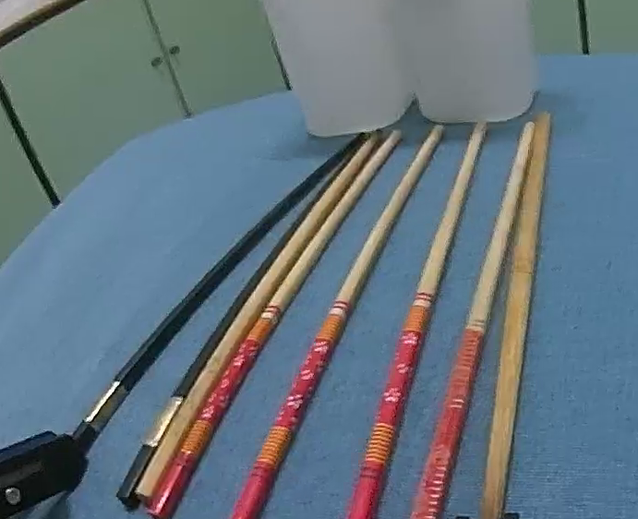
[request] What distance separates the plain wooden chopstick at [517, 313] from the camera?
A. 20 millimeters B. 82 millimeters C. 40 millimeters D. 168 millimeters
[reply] D. 168 millimeters
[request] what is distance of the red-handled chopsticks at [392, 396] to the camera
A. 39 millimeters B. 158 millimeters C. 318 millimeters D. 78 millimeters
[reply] B. 158 millimeters
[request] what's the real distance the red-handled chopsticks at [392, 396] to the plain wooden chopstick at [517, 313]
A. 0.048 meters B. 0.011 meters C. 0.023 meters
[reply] A. 0.048 meters
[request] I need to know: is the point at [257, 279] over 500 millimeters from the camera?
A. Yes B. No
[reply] B. No
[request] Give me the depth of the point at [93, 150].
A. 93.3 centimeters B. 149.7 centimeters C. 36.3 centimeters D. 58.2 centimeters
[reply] B. 149.7 centimeters
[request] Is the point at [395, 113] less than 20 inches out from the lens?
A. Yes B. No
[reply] A. Yes
